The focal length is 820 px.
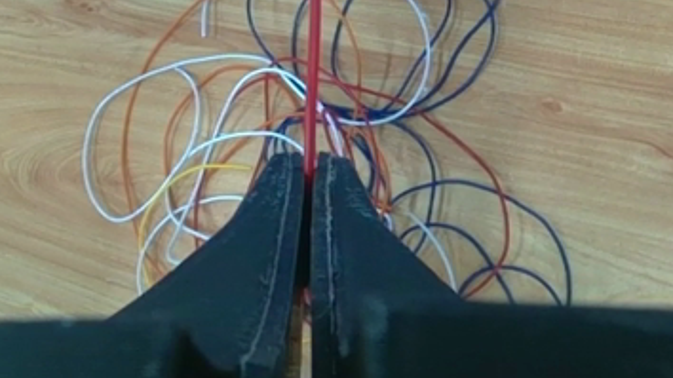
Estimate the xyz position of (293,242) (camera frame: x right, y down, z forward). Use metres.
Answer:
(-0.005, 0.006, 0.103)

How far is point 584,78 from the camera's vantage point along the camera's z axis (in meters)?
0.40

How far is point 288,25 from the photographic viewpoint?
44.7 centimetres

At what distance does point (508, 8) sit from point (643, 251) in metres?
0.13

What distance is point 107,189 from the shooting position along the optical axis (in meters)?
0.47

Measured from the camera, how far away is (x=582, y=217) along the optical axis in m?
0.40

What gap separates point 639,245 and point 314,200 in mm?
309

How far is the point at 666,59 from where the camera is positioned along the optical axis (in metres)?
0.39

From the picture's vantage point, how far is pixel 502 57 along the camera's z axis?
413 millimetres

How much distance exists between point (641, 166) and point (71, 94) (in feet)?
1.05

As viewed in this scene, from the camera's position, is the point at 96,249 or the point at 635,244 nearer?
the point at 635,244

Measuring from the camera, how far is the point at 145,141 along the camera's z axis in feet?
1.53

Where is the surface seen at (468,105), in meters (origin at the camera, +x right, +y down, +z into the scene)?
(0.067, -0.043, 0.417)

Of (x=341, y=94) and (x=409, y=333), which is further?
(x=341, y=94)

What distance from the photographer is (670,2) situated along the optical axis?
392 millimetres

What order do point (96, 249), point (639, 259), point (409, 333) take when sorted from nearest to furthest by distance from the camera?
1. point (409, 333)
2. point (639, 259)
3. point (96, 249)

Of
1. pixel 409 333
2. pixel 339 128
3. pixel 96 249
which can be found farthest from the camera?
pixel 96 249

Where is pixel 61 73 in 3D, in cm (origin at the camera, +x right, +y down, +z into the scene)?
(-16.7, -7.0, 48.6)

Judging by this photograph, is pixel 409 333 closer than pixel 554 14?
Yes

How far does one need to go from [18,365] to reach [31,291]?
1.578 feet

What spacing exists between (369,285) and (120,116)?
1.343 feet

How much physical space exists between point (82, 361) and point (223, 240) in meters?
0.07

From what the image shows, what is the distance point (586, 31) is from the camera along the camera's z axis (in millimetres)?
402
